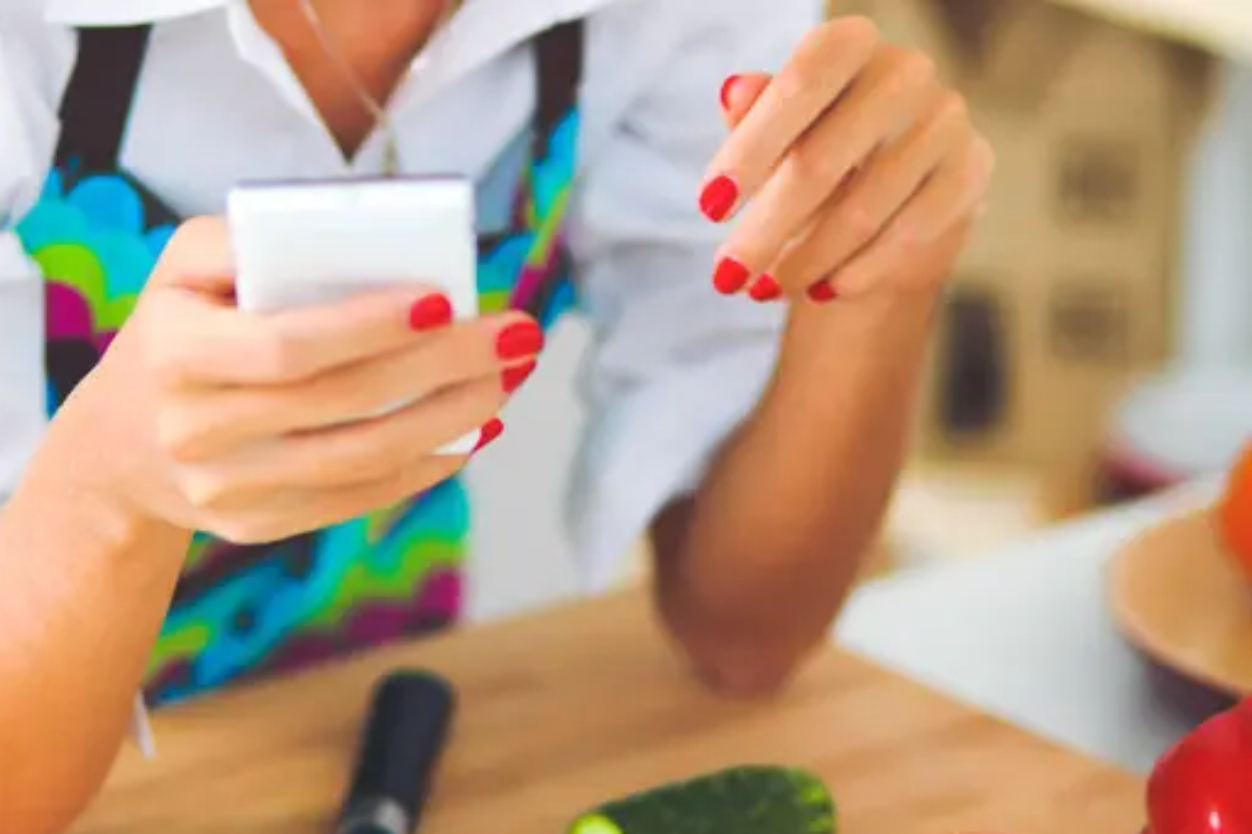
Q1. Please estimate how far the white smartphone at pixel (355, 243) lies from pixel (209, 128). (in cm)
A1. 29.7cm

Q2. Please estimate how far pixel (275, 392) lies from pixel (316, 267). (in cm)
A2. 3.9cm

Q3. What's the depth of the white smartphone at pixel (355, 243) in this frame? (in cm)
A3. 100.0cm

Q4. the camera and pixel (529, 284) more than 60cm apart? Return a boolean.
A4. true

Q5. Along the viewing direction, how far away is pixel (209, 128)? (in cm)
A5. 128.1cm

